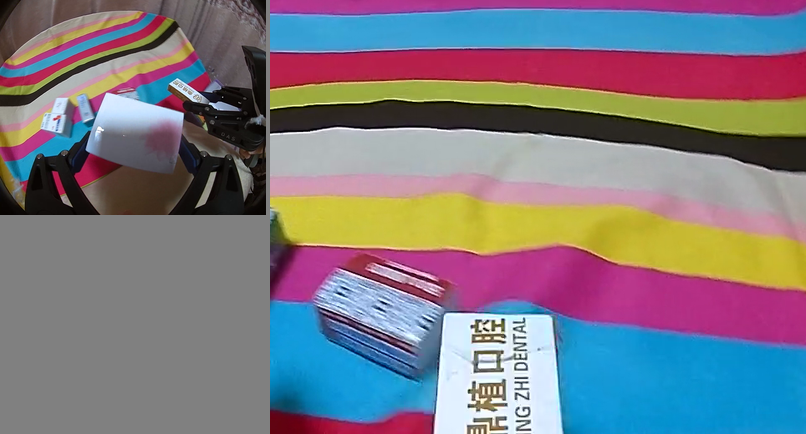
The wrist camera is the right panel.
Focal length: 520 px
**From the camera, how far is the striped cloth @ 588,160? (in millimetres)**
Roughly 355 millimetres.

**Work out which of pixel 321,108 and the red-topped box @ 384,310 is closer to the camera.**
The red-topped box @ 384,310.

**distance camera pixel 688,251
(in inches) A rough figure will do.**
Roughly 12 inches.

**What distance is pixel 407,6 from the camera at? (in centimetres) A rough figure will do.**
Roughly 52 centimetres.

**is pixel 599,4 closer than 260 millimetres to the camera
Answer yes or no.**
No.

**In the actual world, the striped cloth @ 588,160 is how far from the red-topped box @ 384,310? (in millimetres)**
Roughly 190 millimetres.

